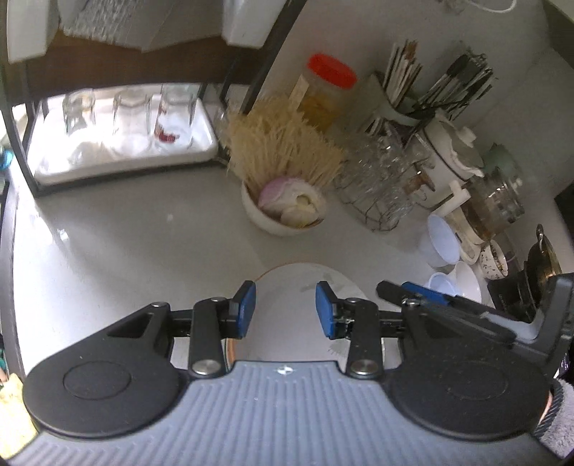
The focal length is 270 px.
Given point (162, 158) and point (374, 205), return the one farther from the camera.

Ranking point (162, 158) and point (374, 205) by depth, the farther comes out as point (374, 205).

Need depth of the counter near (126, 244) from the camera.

The depth of the counter near (126, 244) is 27 cm.

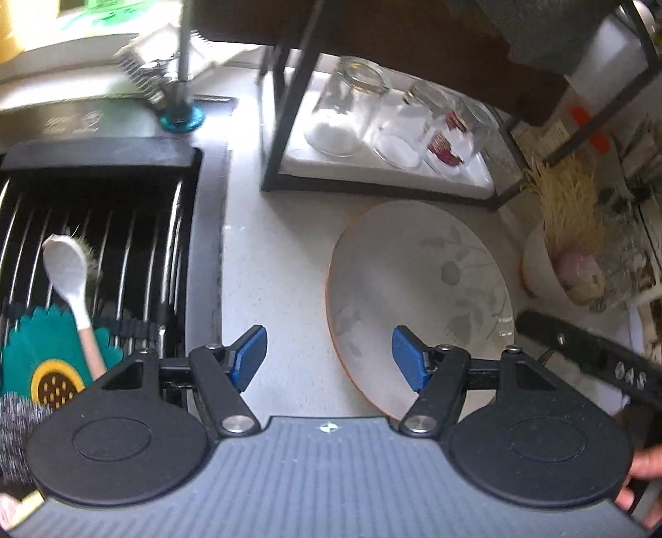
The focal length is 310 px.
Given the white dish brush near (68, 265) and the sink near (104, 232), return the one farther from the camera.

Ranking the white dish brush near (68, 265) and the sink near (104, 232) by depth, the farther comes out as the sink.

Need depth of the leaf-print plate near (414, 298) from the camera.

The depth of the leaf-print plate near (414, 298) is 26 cm.

